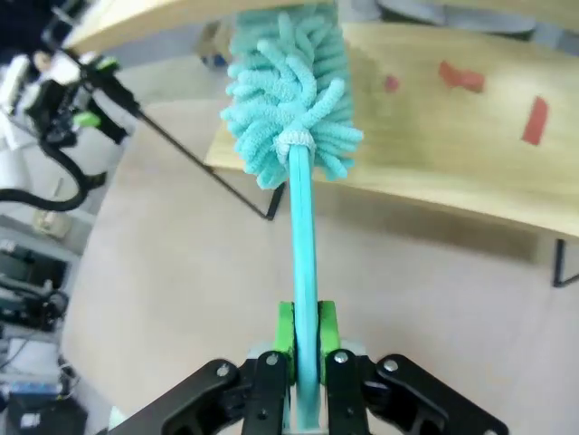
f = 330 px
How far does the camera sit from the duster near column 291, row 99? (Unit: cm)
About 13.8 centimetres from the camera.
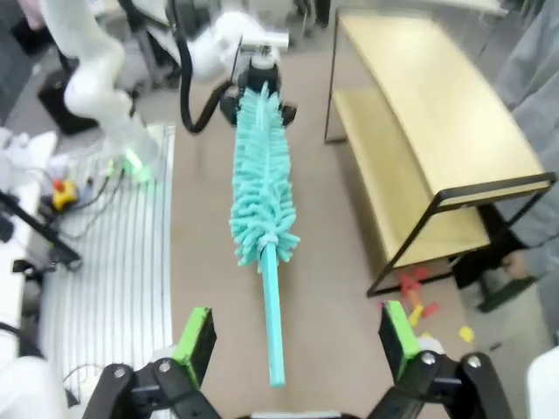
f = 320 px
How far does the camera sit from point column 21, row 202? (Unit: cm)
About 80.2 centimetres from the camera.
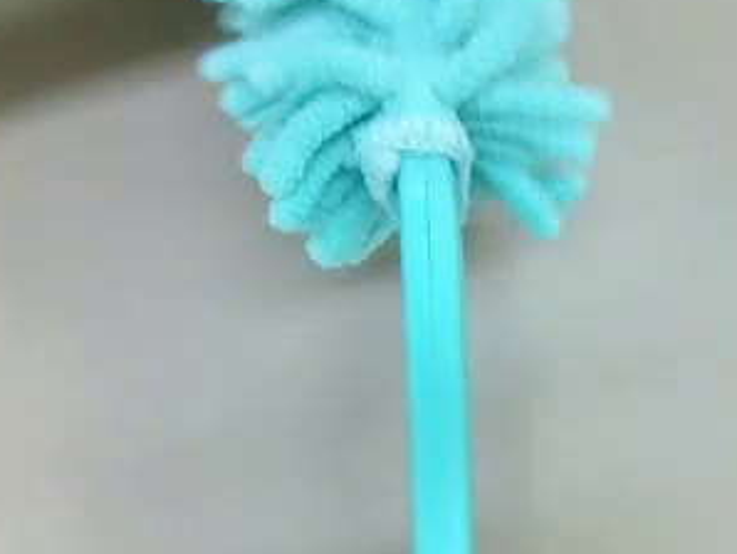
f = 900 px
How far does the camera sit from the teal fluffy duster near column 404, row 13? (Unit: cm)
About 14.5 centimetres from the camera.
